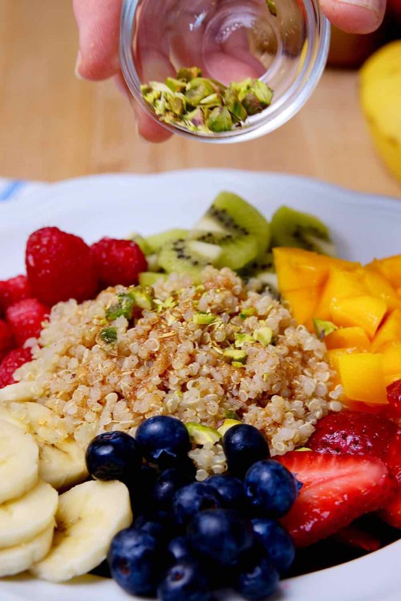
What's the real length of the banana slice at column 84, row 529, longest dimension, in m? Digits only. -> 0.028
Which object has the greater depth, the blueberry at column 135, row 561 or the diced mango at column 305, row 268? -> diced mango
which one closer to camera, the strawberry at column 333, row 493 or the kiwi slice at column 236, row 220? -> strawberry
